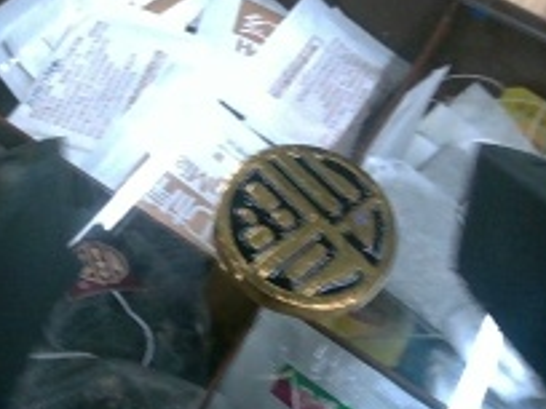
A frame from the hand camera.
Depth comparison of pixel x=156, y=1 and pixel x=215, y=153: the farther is pixel x=156, y=1.
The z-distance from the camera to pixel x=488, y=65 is 21 cm.
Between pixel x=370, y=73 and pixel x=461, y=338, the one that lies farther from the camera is pixel x=370, y=73.
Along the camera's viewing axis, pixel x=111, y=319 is 14 cm out.
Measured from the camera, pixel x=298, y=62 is 21 cm away.
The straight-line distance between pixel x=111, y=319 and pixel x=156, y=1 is 13 cm.
